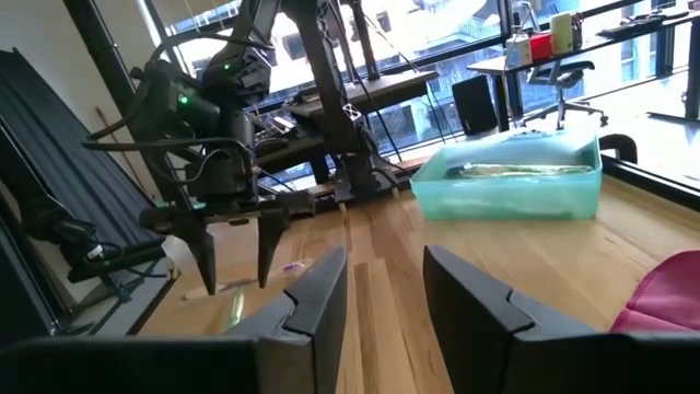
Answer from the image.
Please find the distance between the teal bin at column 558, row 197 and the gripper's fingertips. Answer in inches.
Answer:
16.6
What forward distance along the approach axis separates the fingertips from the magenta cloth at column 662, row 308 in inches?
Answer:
6.0
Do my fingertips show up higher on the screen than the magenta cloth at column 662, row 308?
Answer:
yes
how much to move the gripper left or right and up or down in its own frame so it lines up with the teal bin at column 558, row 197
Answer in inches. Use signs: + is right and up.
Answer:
(9.7, -4.1)
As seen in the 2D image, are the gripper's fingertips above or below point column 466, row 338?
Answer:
above
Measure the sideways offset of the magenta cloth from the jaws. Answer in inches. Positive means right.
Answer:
9.8
